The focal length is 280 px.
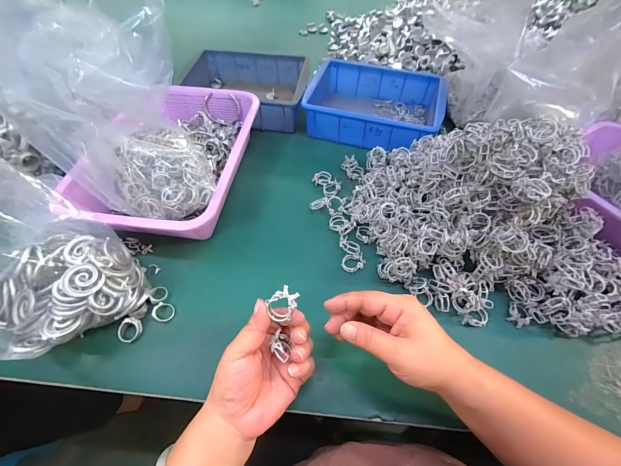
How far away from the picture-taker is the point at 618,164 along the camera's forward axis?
1.256 ft

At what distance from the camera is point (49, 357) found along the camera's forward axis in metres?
0.33

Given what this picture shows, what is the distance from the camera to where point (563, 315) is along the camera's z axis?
0.34 meters

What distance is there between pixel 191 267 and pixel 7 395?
2.004 ft

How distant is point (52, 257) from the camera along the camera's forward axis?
32.9cm

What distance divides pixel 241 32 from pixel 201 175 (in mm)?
650

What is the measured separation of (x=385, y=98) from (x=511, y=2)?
239mm

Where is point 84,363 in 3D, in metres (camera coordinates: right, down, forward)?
(-0.266, 0.153, 0.333)

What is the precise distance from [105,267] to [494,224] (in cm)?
45.3

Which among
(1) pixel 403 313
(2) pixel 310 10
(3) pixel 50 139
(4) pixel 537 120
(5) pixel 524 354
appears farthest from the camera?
(2) pixel 310 10

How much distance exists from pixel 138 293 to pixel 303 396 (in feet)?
0.77

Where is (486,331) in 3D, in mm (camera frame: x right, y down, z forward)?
(218, 122, 349)

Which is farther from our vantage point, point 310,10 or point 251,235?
point 310,10

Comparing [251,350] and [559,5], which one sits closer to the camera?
[251,350]

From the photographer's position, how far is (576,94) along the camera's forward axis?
1.297 ft

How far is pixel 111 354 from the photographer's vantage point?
13.30 inches

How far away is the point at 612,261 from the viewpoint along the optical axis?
34.2 centimetres

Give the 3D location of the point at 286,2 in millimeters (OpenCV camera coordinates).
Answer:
(-76, -720, 883)

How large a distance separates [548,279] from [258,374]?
0.35m

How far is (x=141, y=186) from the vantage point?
37.1cm

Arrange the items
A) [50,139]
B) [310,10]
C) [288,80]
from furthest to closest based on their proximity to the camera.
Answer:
1. [310,10]
2. [288,80]
3. [50,139]

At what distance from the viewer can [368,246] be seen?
0.41 m

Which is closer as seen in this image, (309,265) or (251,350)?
(251,350)
